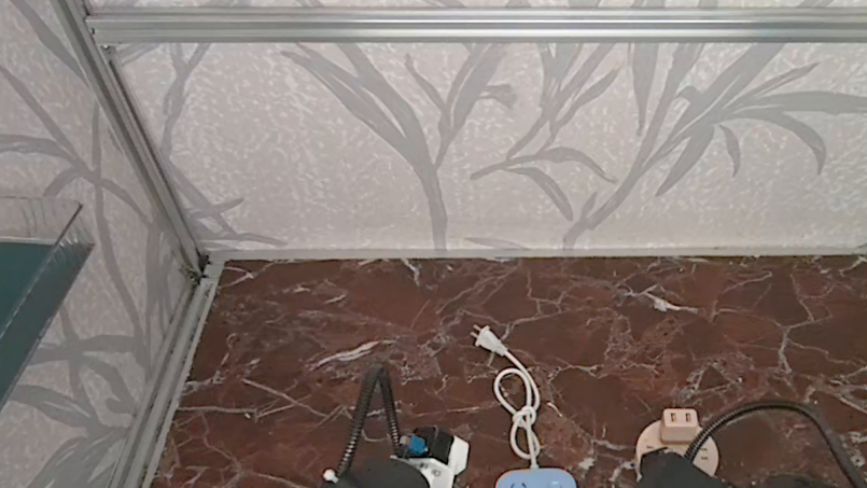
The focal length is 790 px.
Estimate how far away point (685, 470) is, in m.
0.619
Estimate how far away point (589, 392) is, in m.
1.082
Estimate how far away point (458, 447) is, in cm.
72.7
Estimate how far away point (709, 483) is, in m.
0.618
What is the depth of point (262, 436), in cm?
103.7
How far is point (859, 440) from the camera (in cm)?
103.4
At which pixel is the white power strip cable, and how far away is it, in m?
(517, 390), 1.081 m
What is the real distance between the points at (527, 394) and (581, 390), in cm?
7.6
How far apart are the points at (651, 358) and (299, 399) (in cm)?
48.8
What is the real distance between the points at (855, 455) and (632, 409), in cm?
28.9
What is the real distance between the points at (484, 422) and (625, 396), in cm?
19.4
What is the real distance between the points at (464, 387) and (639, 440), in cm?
25.2
